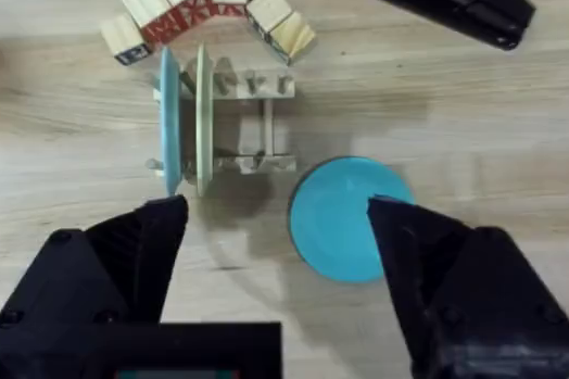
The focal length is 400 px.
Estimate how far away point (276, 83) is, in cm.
36.2
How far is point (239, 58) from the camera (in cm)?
36.9
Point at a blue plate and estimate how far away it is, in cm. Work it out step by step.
Pixel: (331, 232)
Edges: (322, 274), (369, 160)
Size in pixels = √((369 − 322)² + (274 − 160)²) = 123 px
Real size ≈ 11.3 cm
Depth = focal length × real size / size in pixels = 400 × 11.3 / 123 = 36.7 cm
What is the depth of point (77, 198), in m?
0.371
